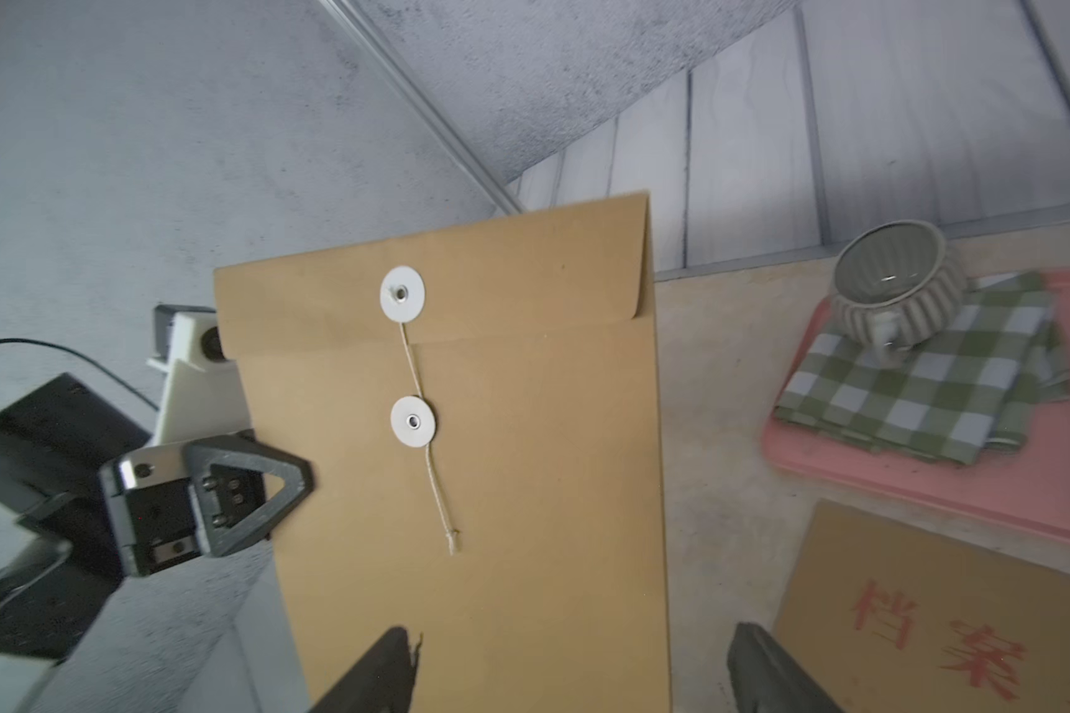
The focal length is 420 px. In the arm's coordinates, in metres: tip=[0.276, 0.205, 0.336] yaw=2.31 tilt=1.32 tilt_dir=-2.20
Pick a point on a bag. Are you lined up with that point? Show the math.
Bag: at (502, 581)
Going straight down, the gripper lands: below the picture
Gap right in the picture ≈ -0.099 m
Gap up in the picture ≈ 0.056 m
Picture right, in the arm's axes = (cos(yaw), sin(yaw)) = (cos(2.31), sin(2.31)) = (-0.674, 0.739)
Picture up, in the arm's axes = (-sin(yaw), cos(yaw)) = (-0.739, -0.674)
Move = gap right × picture right + gap up × picture up = -0.099 × (-0.674, 0.739) + 0.056 × (-0.739, -0.674) = (0.025, -0.111) m
New position = tip + move = (0.276, 0.205) + (0.025, -0.111) = (0.301, 0.094) m
Length of the move = √(0.025² + (-0.111)²) = 0.114 m
Lined up (within 0.02 m)? 0.114 ≥ 0.02, so no
